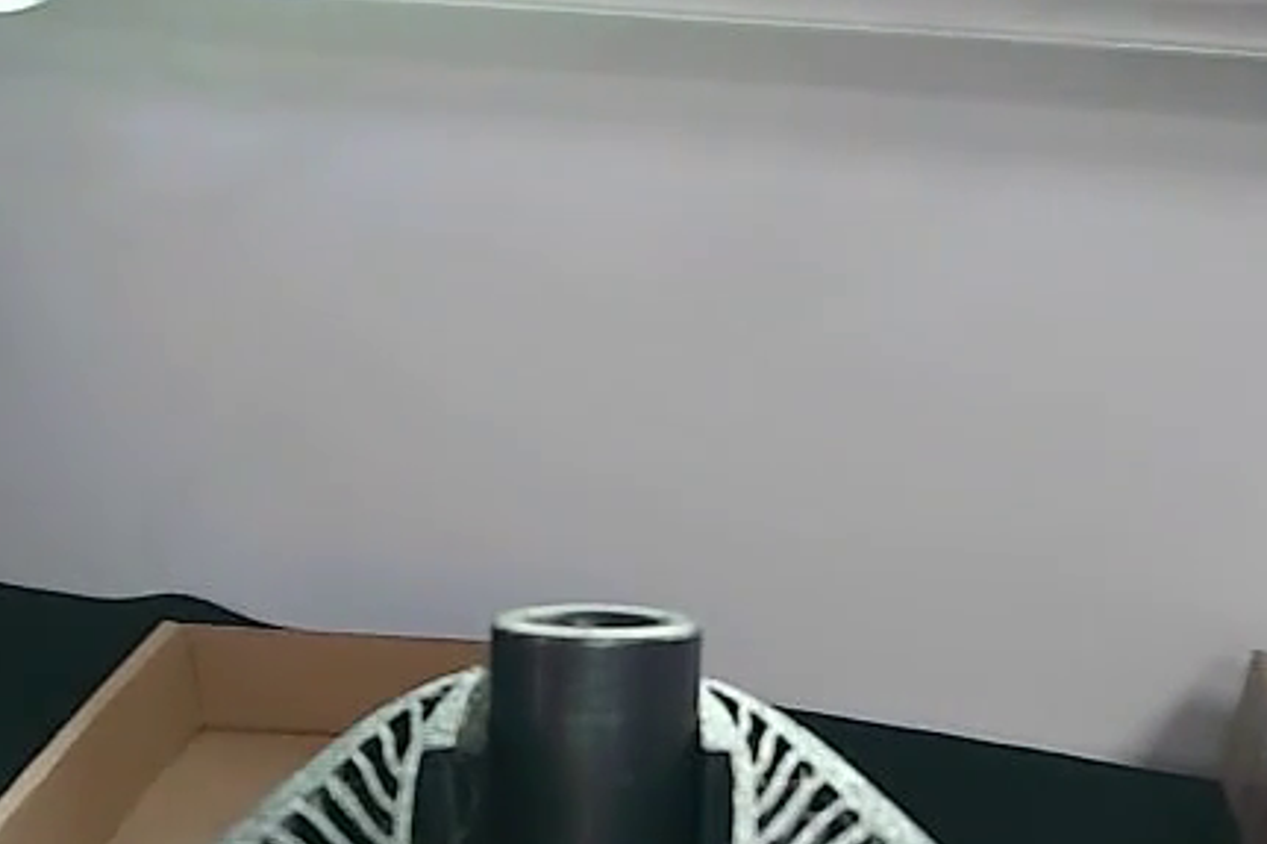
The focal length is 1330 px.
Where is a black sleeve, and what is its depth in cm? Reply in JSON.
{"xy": [592, 836], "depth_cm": 12.2}
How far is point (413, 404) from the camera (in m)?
0.520
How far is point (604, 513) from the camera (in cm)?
51.1
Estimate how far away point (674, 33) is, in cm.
45.3
